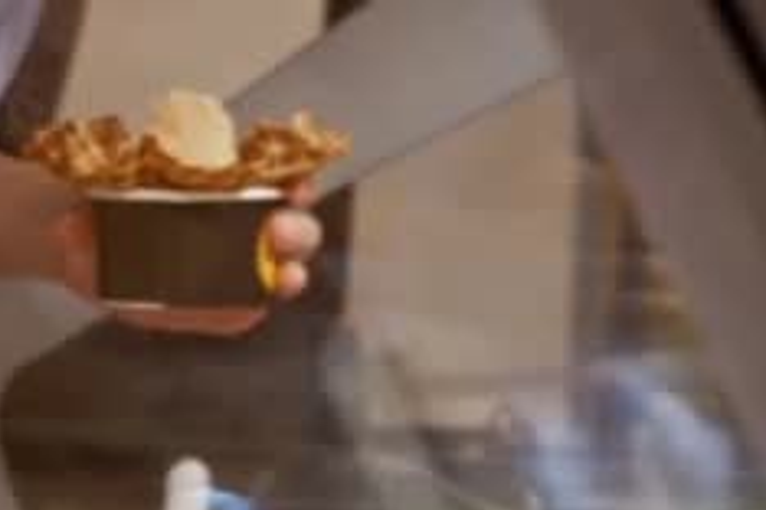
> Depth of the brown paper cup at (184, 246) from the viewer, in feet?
About 4.8 feet.
